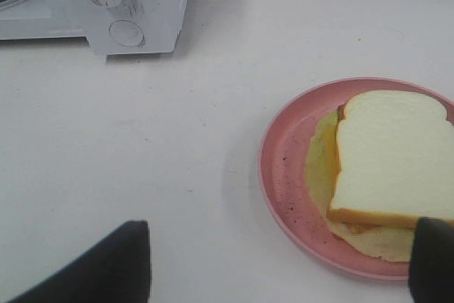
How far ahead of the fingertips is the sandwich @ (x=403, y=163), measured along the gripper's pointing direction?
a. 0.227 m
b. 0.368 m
a.
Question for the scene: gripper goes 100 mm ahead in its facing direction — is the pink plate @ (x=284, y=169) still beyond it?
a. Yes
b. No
a.
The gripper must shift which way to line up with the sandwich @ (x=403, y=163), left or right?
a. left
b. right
b.
